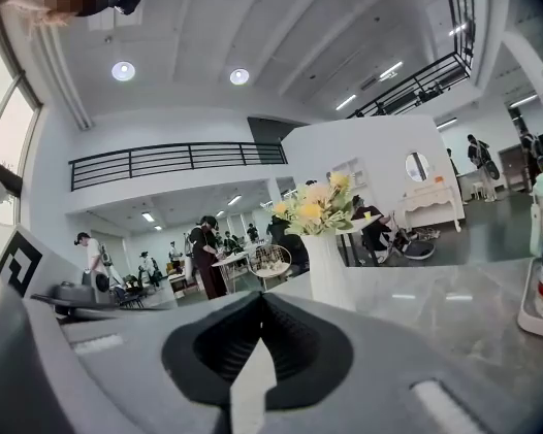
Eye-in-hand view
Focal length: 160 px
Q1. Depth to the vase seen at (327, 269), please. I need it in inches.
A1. 12.2 inches.

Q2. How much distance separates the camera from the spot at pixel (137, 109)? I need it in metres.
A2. 2.904 metres.

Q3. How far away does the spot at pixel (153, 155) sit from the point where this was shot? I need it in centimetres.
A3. 306.3 centimetres.

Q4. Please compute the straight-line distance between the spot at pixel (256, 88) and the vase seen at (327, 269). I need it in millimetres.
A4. 6902 millimetres.

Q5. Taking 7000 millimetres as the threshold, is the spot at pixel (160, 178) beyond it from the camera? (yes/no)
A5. No.

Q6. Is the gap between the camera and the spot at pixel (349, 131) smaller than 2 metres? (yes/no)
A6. No.

